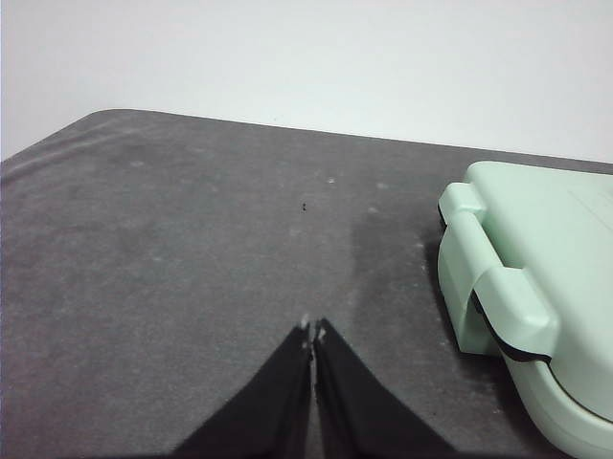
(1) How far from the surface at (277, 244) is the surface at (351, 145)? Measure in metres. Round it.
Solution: It comes to 0.31 meters.
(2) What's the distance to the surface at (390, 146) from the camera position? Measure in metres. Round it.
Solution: 0.67 meters or so.
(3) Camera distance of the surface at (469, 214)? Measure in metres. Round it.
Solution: I'd estimate 0.32 meters.
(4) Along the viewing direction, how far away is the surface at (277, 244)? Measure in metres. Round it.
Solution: The depth is 0.40 meters.
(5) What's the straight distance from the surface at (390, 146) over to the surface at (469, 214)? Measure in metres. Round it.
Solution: Around 0.37 meters.
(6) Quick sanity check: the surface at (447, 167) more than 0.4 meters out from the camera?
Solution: Yep
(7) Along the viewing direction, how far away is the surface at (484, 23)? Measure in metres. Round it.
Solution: The depth is 0.62 meters.
